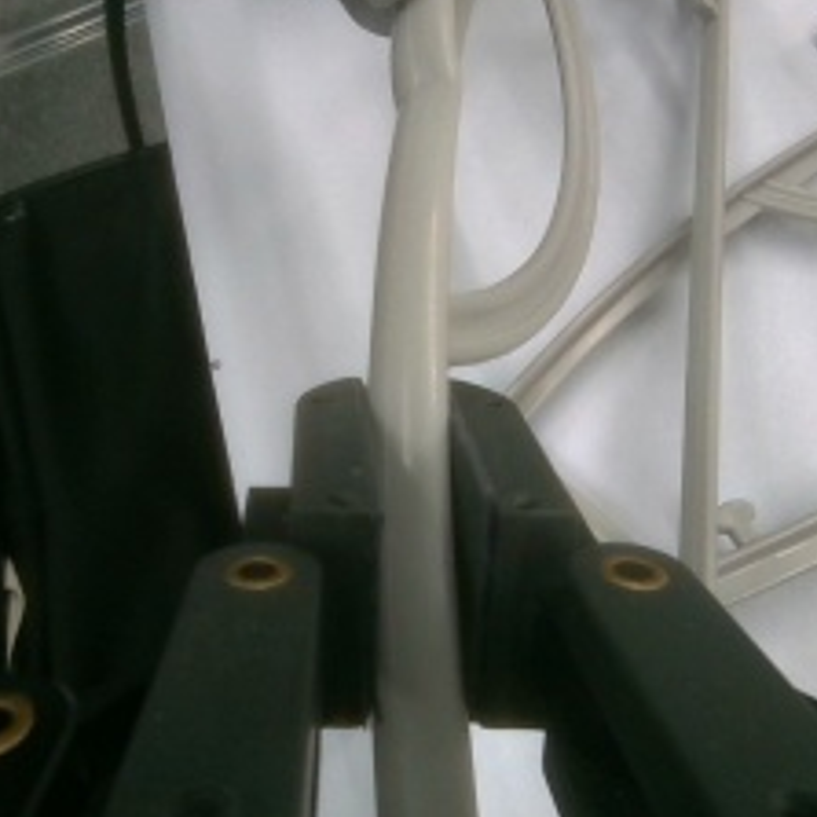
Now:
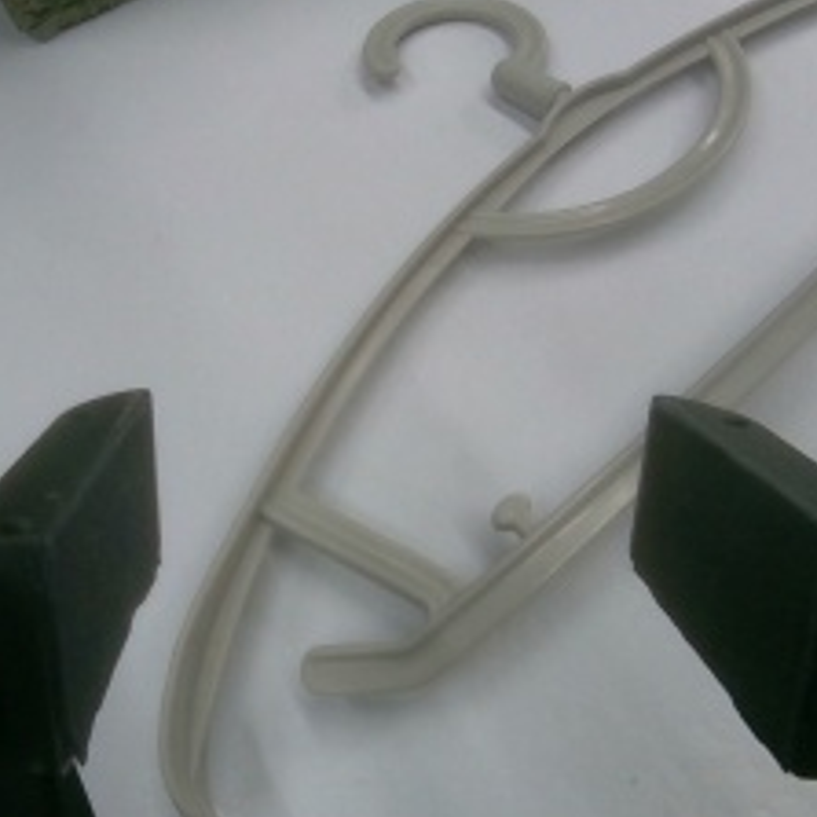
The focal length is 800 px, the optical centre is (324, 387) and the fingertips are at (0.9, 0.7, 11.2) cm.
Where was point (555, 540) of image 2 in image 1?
[773, 558]
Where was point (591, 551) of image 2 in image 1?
[808, 578]
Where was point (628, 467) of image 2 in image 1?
out of view
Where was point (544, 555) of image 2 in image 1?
[757, 570]
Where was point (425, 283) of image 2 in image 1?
[693, 252]
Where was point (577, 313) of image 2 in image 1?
out of view
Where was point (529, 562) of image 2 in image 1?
[739, 572]
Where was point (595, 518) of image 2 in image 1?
out of view
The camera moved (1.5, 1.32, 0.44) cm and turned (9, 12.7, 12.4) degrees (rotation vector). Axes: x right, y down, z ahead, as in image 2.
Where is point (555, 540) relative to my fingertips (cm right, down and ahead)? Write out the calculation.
In image 1: (773, 558)
Lens distortion: small
Corrected for the turn = (773, 558) rotated by (-9, -12.7, -12.4) degrees = (611, 593)
Shift in x = 611 − 555 = 56 px
Pixels from centre = 611 − 324 = 287 px
Depth = (focal length × move right − pixels from centre × move ahead) ÷ shift = (800 × 1.5 − 287 × 0.44) ÷ 56 = (1200 − 126.28) ÷ 56 = 1073.72 ÷ 56 = 19.2 cm
Right of the camera = (x − centre x) × depth ÷ focal length = (555 − 324) × 19.2 ÷ 800 = 5.5 cm
Down from the camera = (y − centre y) × depth ÷ focal length = (540 − 387) × 19.2 ÷ 800 = 3.7 cm
From the fingertips = (right, down, depth) − fingertips = (5.5, 3.7, 19.2) − (0.9, 0.7, 11.2) = (4.6, 3.0, 8.0) cm
Between the fingers? no
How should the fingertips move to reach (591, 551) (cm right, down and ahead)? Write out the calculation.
In image 1: (808, 578)
Lens distortion: small
Corrected for the turn = (808, 578) rotated by (-9, -12.7, -12.4) degrees = (645, 603)
Shift in x = 645 − 591 = 54 px
Pixels from centre = 645 − 324 = 321 px
Depth = (focal length × move right − pixels from centre × move ahead) ÷ shift = (800 × 1.5 − 321 × 0.44) ÷ 54 = (1200 − 141.24) ÷ 54 = 1058.76 ÷ 54 = 19.6 cm
Right of the camera = (x − centre x) × depth ÷ focal length = (591 − 324) × 19.6 ÷ 800 = 6.5 cm
Down from the camera = (y − centre y) × depth ÷ focal length = (551 − 387) × 19.6 ÷ 800 = 4.0 cm
From the fingertips = (right, down, depth) − fingertips = (6.5, 4.0, 19.6) − (0.9, 0.7, 11.2) = (5.6, 3.3, 8.4) cm
Between the fingers? no
